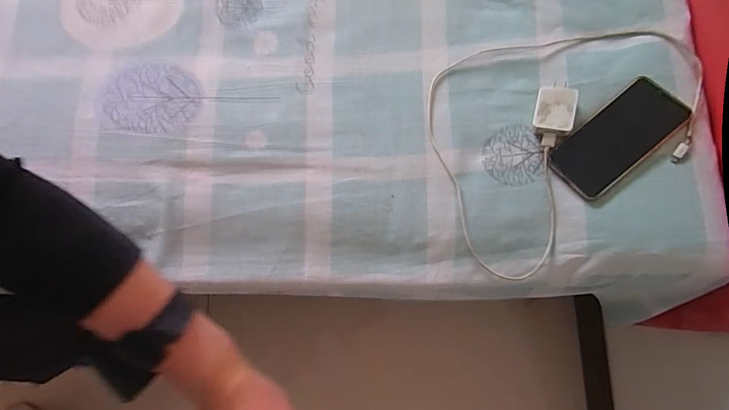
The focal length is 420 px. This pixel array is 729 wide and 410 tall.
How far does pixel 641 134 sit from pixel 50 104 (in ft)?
2.38

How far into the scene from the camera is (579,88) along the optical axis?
527 millimetres

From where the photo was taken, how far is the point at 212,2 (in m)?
0.56

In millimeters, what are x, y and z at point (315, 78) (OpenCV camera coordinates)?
(-64, -166, 550)

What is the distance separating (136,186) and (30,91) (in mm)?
188

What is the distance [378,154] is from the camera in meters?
0.53

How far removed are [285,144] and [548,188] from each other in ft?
1.07

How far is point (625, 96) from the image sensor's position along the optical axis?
0.51 meters

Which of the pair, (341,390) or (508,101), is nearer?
(508,101)

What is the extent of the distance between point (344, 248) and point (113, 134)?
0.32 metres

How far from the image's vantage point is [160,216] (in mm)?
513

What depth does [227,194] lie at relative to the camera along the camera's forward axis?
1.692 ft

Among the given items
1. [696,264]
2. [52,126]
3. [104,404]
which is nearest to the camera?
[696,264]

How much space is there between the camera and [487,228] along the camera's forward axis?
50.3cm

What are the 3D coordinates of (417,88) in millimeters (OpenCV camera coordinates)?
(68, -149, 540)

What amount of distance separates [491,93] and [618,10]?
19.8 cm

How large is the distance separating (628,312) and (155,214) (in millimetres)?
685

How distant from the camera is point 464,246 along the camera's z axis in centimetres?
50.3

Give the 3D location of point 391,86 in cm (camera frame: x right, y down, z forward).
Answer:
(3.5, -15.3, 54.4)

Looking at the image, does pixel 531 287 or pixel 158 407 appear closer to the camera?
pixel 531 287

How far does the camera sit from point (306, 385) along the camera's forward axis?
3.716 feet

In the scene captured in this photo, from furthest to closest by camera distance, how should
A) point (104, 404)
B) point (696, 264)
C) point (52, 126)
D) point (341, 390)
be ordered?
point (341, 390)
point (104, 404)
point (52, 126)
point (696, 264)
